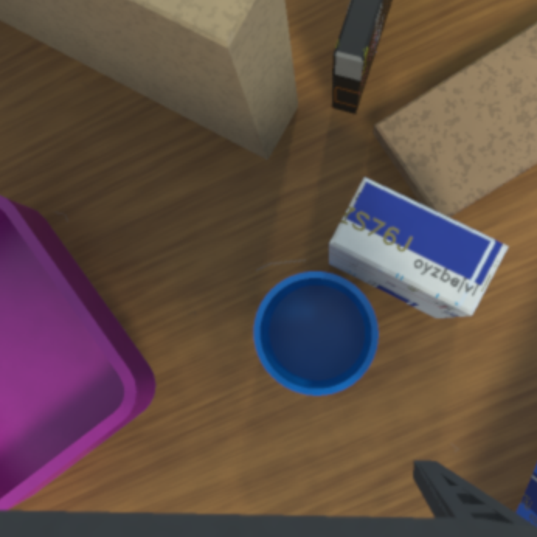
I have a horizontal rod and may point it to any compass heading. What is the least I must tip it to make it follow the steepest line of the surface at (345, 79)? 90 degrees
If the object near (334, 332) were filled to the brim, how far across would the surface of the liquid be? 2.8 centimetres
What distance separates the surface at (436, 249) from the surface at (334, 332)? 5.3 centimetres
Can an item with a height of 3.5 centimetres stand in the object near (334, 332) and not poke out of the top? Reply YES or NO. NO
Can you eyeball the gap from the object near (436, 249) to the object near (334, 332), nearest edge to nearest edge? 0.4 centimetres
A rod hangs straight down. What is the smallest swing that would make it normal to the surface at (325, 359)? 0 degrees
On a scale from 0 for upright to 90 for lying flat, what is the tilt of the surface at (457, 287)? 90 degrees
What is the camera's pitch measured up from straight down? 7 degrees
